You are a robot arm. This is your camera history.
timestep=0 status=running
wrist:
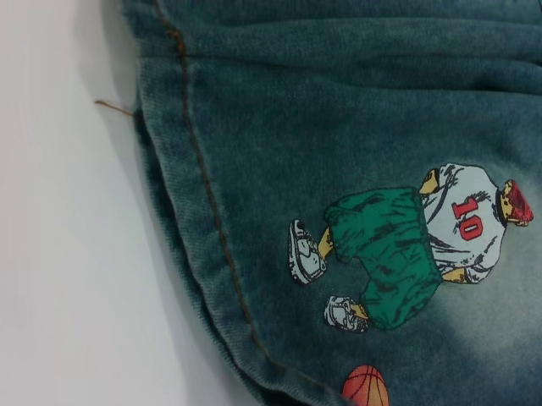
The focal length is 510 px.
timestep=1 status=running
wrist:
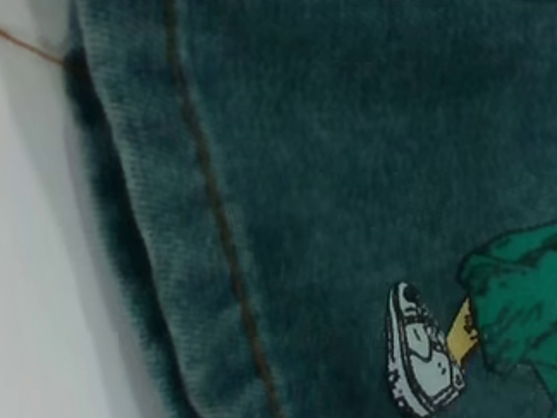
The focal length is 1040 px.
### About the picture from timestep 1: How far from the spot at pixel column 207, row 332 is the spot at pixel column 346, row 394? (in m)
It's about 0.030 meters.

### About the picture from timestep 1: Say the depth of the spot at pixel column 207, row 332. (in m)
Depth: 0.171 meters.

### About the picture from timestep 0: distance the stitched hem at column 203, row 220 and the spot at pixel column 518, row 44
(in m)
0.212 meters or so.

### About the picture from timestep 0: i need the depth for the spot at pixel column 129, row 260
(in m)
0.168 meters, roughly.

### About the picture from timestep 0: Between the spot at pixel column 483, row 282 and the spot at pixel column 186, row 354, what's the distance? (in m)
Around 0.164 meters.

